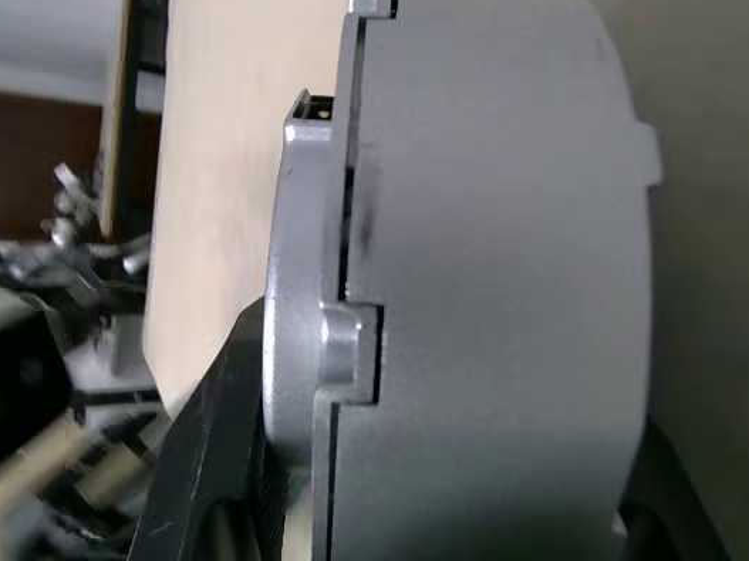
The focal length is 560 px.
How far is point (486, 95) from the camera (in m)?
0.060
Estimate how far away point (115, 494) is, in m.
0.158
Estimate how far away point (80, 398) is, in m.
0.179
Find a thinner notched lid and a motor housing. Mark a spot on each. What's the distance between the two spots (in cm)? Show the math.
Thinner notched lid: at (309, 249), depth ≈ 6.2 cm
Motor housing: at (495, 249), depth ≈ 5.6 cm
Gap across the image ≈ 1.9 cm
Depth gap = 6.2 - 5.6 = 0.6 cm
Total distance = √(gap across the image² + depth gap²) = √(1.9² + 0.6²) = 2.0 cm
